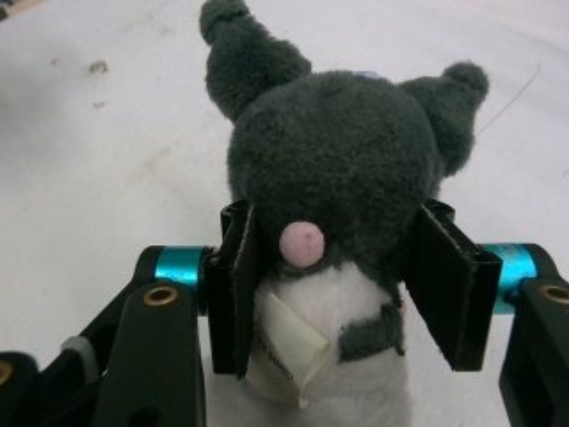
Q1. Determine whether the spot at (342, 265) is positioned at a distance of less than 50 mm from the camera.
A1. no

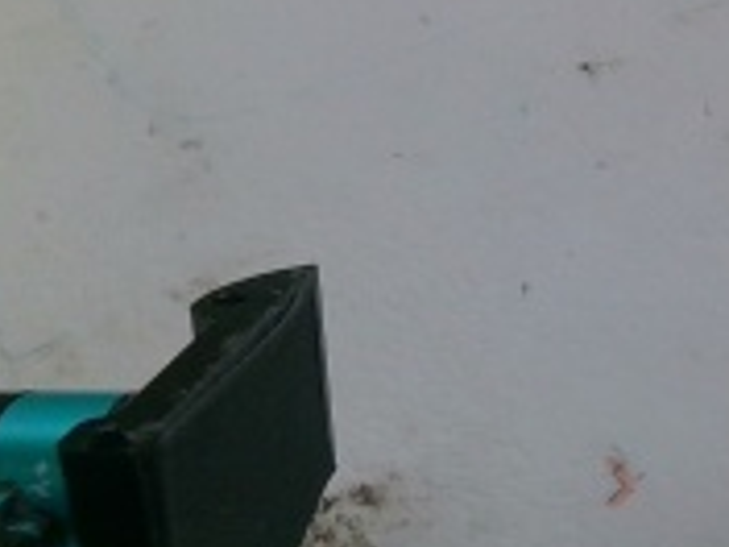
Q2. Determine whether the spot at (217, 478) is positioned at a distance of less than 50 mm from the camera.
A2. no

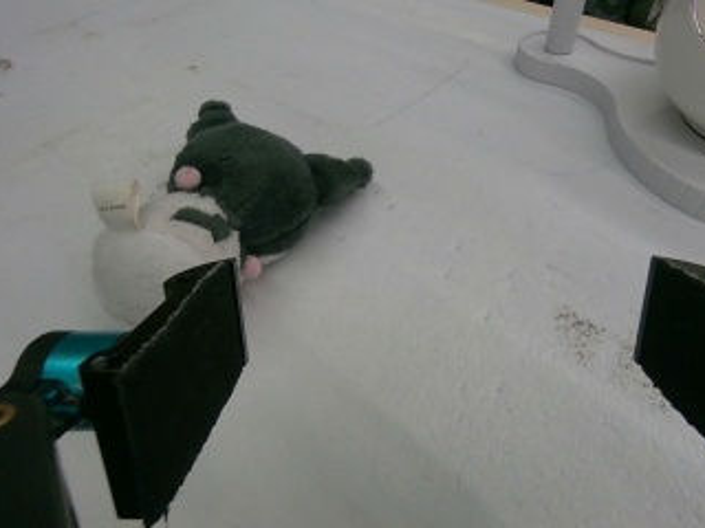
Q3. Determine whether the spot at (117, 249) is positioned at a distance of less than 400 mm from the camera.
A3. yes

